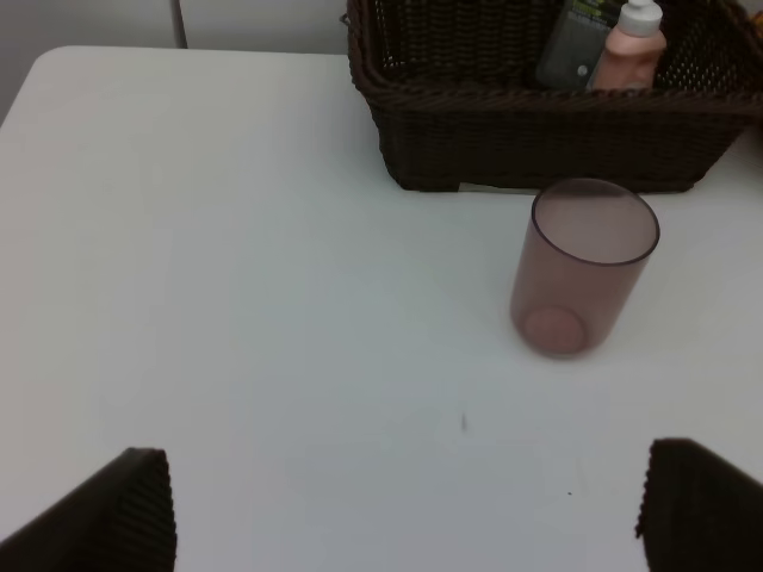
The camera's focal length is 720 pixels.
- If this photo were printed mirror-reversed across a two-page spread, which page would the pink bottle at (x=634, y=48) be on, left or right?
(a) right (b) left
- b
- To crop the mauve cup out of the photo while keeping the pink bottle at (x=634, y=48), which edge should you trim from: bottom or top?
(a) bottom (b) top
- a
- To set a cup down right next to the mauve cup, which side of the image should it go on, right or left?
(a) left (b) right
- b
